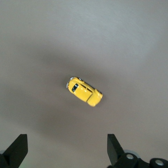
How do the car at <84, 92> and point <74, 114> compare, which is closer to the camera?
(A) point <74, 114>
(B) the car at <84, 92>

B

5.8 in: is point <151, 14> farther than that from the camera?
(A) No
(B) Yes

B

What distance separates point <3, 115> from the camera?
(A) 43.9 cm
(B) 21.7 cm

A

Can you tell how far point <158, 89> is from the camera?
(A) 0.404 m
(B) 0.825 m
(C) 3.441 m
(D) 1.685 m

A

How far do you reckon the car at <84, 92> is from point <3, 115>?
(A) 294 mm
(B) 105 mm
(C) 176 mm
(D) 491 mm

A

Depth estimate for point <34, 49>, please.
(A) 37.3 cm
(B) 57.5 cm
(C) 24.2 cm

A

